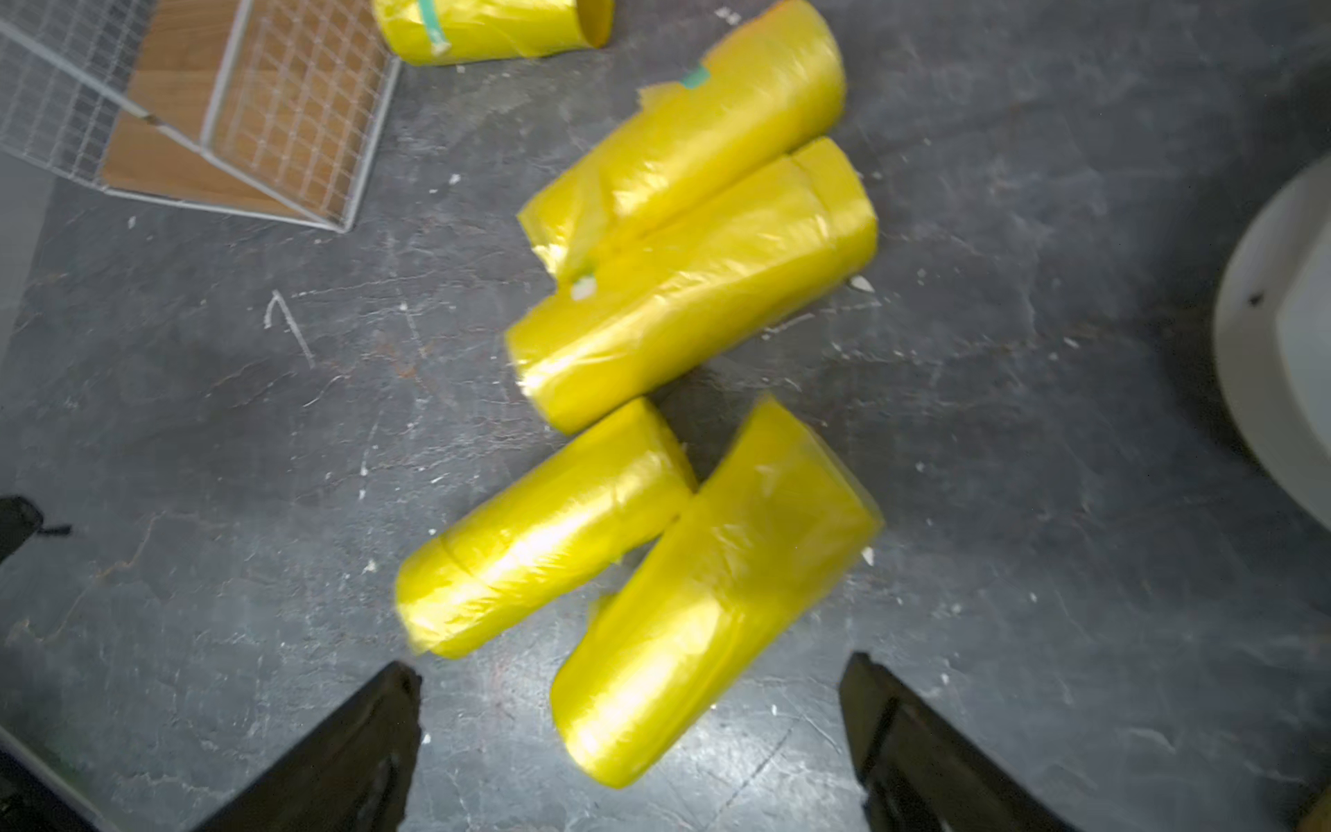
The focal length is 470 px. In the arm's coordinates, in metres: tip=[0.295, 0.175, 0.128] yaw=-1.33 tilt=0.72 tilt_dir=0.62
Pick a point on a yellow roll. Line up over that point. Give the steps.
Yellow roll: pixel (769, 535)
Spot straight below the gripper: (703, 619)
Error right in the picture ≈ 0.022 m
Error up in the picture ≈ 0.026 m
Picture right, in the arm's axes = (cos(yaw), sin(yaw)) = (cos(-1.33), sin(-1.33)) = (0.238, -0.971)
Picture up, in the arm's axes = (-sin(yaw), cos(yaw)) = (0.971, 0.238)
Move = error right × picture right + error up × picture up = 0.022 × (0.238, -0.971) + 0.026 × (0.971, 0.238) = (0.030, -0.015) m
Goal = tip + move = (0.295, 0.175) + (0.030, -0.015) = (0.325, 0.160) m
Length of the move = √(0.030² + (-0.015)²) = 0.034 m
Lined up before moving (within 0.02 m)? 0.034 ≥ 0.02, so no
